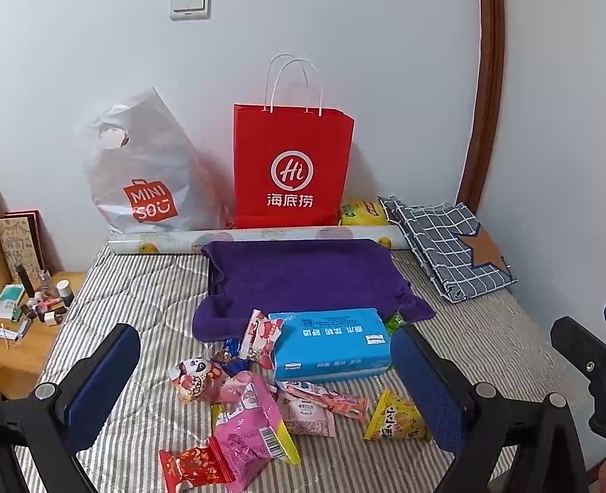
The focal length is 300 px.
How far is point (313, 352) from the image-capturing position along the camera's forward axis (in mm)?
339

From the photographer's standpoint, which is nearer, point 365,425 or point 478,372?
point 365,425

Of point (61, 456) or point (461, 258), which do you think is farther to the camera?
point (461, 258)

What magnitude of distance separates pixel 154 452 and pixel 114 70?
72.0 cm

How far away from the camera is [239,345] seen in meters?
0.383

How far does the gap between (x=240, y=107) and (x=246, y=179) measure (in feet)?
0.485

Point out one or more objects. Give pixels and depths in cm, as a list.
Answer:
- pink packet (247, 434): 23.5 cm
- purple towel (301, 277): 54.6 cm
- panda-print packet (198, 378): 28.3 cm
- yellow packet (396, 422): 28.7 cm
- red packet (193, 468): 22.1 cm
- blue tissue pack (328, 343): 35.1 cm

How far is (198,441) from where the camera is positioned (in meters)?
0.269

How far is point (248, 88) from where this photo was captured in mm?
593

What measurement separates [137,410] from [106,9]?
0.779 metres

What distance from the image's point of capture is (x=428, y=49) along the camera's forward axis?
611 mm

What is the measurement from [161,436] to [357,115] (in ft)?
2.409

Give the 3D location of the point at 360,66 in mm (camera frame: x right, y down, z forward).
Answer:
(148, -420, 613)

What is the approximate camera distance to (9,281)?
57.8 centimetres

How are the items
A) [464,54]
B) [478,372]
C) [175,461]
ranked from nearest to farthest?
[175,461] → [478,372] → [464,54]

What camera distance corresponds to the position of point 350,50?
58.7 cm

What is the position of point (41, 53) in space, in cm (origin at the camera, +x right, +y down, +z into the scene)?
(-60.9, -47.1, 39.4)

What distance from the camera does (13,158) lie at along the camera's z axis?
0.499 meters
